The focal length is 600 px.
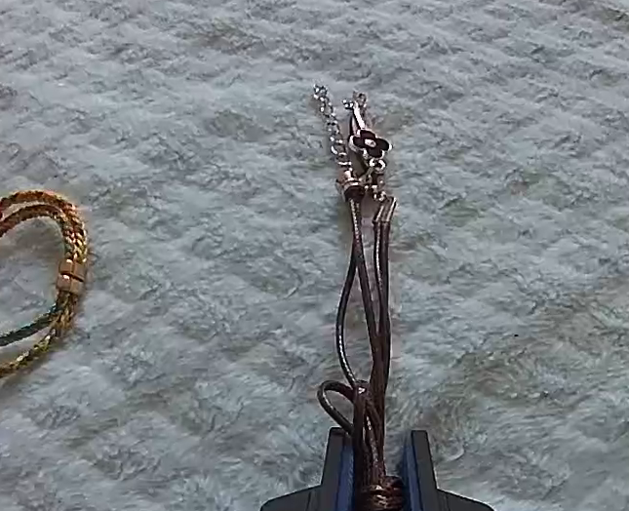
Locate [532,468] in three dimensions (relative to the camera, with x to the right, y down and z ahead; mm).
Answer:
(46, 45, 115)

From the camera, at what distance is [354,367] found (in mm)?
132

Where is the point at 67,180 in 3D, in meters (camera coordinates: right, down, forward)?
(-0.075, -0.024, 0.170)

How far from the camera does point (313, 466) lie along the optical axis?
12.0cm

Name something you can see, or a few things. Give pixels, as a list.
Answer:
- brown cord necklace (372, 294)
- multicoloured beaded braid bracelet (11, 285)

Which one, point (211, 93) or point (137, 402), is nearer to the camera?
point (137, 402)

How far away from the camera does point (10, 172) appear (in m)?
0.18

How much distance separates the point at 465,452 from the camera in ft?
0.39

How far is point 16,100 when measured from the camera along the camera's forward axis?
19.6 centimetres

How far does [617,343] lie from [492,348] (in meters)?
0.03

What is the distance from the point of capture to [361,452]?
0.12 m

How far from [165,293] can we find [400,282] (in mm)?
58

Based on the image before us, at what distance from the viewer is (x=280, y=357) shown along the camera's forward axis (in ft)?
0.44

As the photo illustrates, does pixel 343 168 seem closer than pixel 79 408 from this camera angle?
No

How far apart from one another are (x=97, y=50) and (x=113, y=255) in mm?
98

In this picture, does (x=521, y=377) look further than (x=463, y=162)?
No

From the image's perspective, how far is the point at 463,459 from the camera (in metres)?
0.12

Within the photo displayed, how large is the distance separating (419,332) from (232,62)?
0.374 feet
